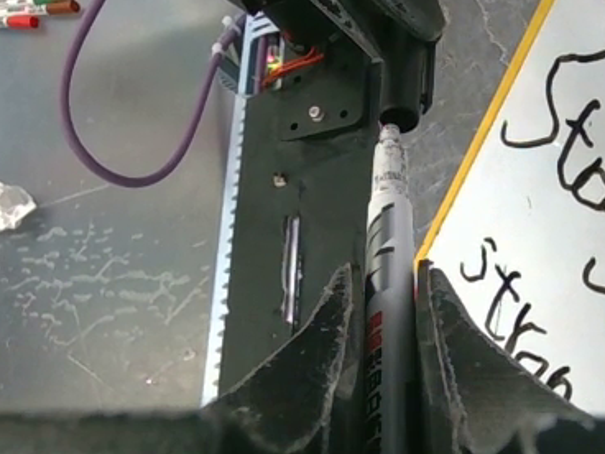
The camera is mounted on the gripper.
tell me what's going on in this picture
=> a black gripper is holding a marker over a grey surface, next to a white board with black handwriting and a yellow edge.
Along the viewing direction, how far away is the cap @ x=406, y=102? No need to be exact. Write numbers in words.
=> One hundred eighty millimetres.
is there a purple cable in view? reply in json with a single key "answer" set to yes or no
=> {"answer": "yes"}
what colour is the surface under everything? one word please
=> grey
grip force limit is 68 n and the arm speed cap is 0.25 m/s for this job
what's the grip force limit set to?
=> 68 n
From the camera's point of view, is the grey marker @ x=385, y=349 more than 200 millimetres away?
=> No.
